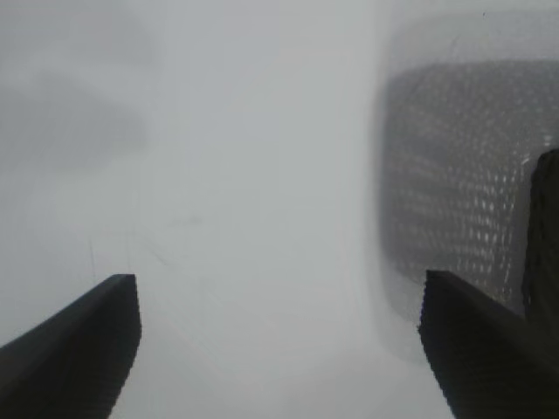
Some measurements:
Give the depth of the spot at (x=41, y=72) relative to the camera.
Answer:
About 29.3 cm.
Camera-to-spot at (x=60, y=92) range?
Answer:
About 29.5 cm.
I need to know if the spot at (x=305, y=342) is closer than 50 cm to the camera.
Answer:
Yes.
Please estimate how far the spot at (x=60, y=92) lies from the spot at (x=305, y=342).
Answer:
About 23.7 cm.
